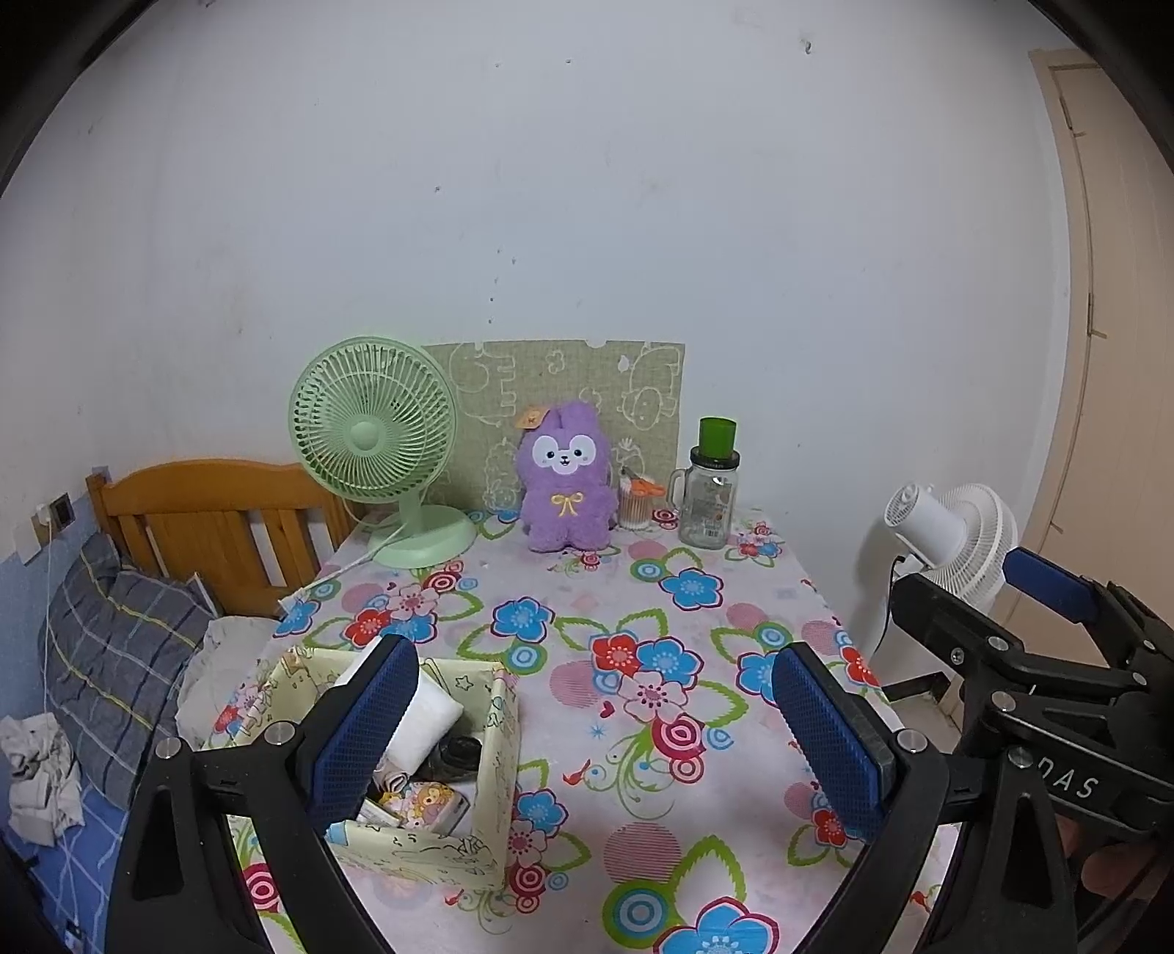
Question: Which way does the plush toy slide in the picture if it's pulled away from the desk fan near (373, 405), right or left?
a. right
b. left
Answer: a

Question: In a horizontally mirrored copy of this shot, the plush toy sits on which side of the desk fan, right or left?
a. left
b. right
Answer: a

